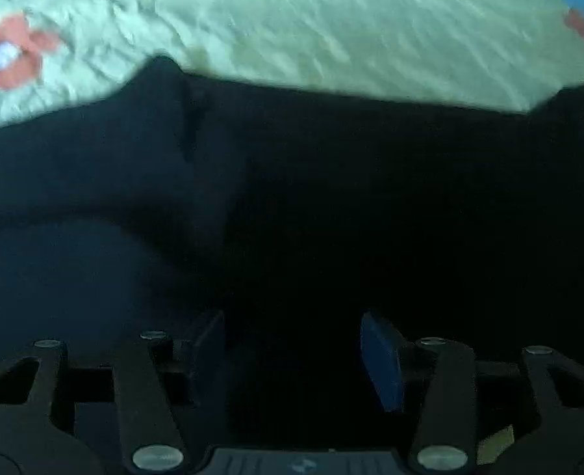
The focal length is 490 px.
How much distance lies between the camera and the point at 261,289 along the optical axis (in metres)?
0.184

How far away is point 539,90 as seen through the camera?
12.66 inches

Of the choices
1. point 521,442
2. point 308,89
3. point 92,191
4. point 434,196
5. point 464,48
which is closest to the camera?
point 521,442

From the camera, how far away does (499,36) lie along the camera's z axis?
37.4 centimetres

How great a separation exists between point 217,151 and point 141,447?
16.5cm

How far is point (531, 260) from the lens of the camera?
0.210 metres

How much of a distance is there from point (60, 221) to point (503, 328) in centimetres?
18.6

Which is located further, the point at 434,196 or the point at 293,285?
the point at 434,196

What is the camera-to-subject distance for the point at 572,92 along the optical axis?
0.995ft

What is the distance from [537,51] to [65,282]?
1.333 ft

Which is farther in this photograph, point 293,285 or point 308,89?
point 308,89

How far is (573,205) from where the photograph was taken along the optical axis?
236mm

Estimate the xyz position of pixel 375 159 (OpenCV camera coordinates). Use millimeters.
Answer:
(41, -38, 235)

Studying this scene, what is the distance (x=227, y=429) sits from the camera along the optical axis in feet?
0.494

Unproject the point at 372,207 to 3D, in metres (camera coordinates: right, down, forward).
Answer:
(0.036, -0.013, 0.216)

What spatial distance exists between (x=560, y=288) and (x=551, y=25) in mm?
353

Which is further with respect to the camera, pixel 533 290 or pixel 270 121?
pixel 270 121

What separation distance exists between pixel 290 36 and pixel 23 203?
222mm

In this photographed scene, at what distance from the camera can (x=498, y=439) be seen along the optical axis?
153 mm

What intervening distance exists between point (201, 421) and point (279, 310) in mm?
52

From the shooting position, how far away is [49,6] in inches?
12.51

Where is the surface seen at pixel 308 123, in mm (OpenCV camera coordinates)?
(8, -59, 245)

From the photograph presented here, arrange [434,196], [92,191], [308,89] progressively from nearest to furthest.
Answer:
[92,191] → [434,196] → [308,89]
